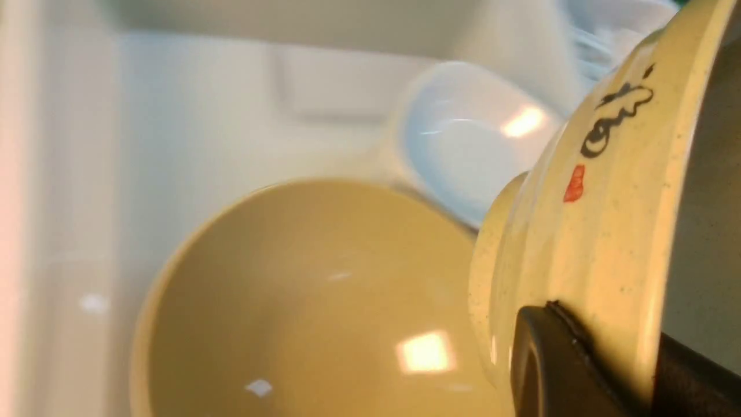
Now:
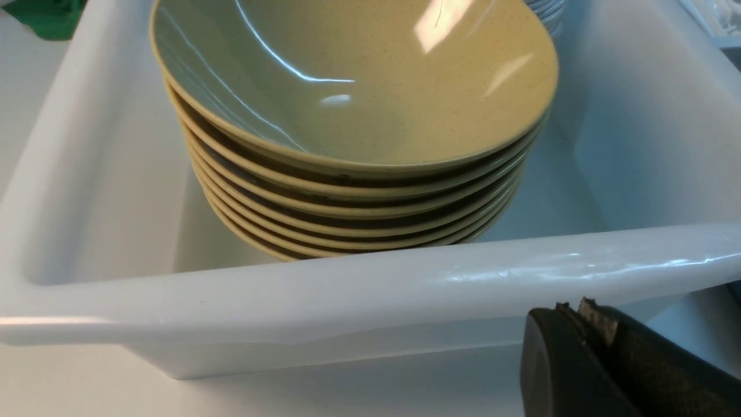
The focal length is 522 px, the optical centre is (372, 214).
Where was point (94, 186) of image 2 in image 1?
out of view
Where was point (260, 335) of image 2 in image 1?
out of view
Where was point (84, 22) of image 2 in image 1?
out of view
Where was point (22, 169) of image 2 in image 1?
out of view
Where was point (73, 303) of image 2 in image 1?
out of view
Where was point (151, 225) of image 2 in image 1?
out of view
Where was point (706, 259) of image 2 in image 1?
out of view
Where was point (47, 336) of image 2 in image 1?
out of view
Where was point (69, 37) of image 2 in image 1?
out of view
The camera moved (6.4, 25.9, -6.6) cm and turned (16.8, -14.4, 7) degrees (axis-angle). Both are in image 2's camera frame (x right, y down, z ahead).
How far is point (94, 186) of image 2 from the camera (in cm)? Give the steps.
In image 1: out of view, so can't triangulate
Depth by eye: about 31.1 cm
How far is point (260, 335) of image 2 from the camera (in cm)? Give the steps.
In image 1: out of view, so can't triangulate
Depth by eye: about 22.1 cm
